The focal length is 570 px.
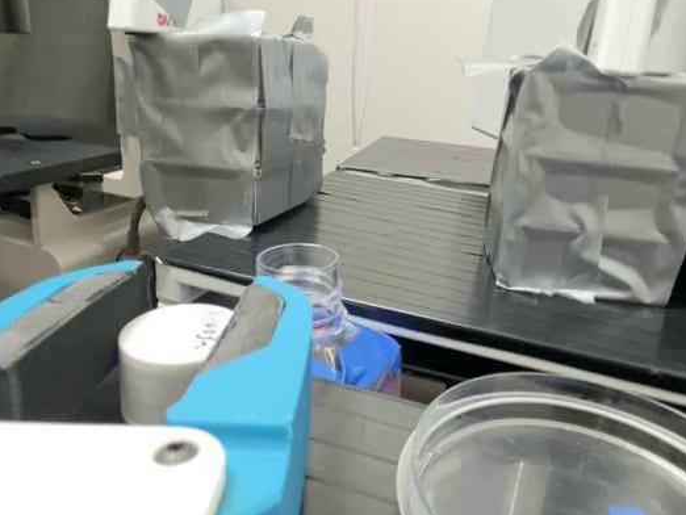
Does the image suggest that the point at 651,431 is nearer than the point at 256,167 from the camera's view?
Yes

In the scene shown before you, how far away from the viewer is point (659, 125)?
0.26 metres

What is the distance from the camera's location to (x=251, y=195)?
1.153ft

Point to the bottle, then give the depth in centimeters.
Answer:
(363, 356), 24.0 centimeters

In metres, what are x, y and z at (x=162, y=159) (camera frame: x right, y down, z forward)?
(-0.114, -0.062, 0.367)

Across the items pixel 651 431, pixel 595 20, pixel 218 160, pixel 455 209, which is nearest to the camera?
pixel 651 431

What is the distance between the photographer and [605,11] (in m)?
0.26

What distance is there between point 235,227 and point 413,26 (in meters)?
0.88

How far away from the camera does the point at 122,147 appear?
0.40 m

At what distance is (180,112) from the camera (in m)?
0.35

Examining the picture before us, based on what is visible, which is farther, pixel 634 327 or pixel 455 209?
pixel 455 209

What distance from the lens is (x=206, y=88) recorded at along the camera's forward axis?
13.43 inches

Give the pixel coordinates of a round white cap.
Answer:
[171, 356]

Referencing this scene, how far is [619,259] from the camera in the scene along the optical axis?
0.944 ft

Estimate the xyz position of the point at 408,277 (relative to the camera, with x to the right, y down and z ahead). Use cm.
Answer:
(3.5, 1.1, 30.9)

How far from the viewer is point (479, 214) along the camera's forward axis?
439 millimetres

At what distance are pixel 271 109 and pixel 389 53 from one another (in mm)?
862

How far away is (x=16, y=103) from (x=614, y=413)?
1.33 meters

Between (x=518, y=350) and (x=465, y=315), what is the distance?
2.9 centimetres
